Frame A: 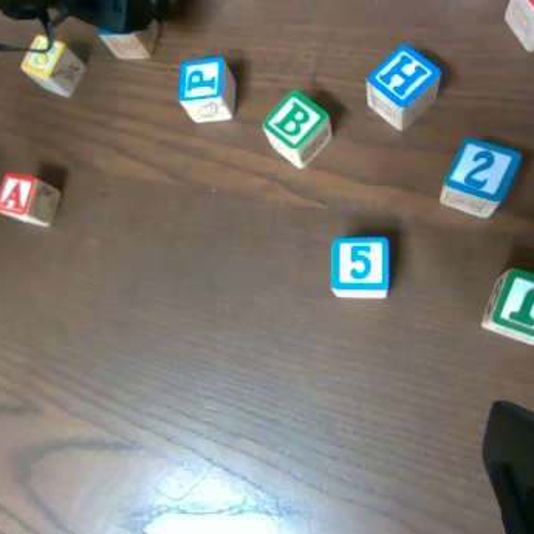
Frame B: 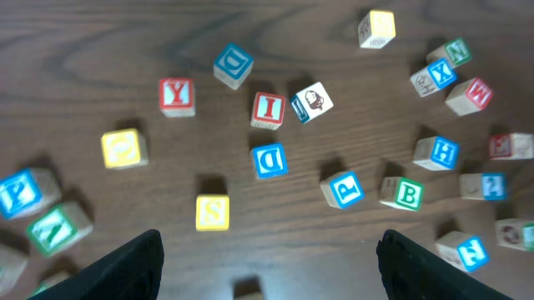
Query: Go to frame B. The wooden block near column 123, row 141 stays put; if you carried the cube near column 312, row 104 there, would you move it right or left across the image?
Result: left
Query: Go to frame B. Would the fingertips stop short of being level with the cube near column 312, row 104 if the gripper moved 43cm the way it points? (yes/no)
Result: no
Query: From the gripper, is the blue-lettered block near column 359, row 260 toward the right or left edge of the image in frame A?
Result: right
